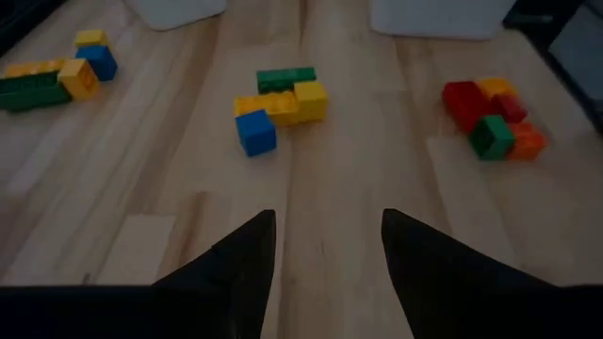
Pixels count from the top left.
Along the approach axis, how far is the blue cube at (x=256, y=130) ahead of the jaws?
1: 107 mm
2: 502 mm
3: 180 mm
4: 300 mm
3: 180 mm
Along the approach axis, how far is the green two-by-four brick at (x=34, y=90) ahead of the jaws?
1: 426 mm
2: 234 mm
2: 234 mm
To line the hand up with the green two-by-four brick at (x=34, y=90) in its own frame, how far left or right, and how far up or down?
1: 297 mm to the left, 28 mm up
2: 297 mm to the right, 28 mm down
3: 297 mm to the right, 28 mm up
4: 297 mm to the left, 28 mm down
1: 297 mm to the left, 28 mm up
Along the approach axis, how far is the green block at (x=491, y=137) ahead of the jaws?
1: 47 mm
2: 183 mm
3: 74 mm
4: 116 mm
2: 183 mm
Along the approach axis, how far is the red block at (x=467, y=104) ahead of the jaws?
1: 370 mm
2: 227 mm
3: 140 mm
2: 227 mm
